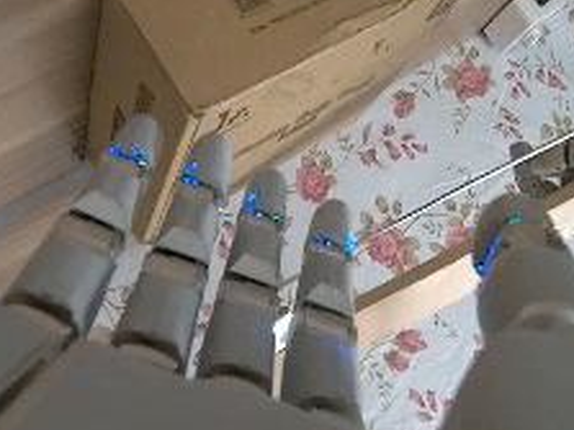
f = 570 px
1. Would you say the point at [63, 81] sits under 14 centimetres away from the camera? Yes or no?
No.
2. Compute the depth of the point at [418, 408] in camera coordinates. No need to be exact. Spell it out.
Sixty-nine centimetres.
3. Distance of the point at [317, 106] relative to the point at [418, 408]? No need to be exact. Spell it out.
Forty-seven centimetres.
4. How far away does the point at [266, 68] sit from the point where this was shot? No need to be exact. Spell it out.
Twenty-five centimetres.
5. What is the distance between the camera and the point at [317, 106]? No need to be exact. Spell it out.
Thirty-four centimetres.
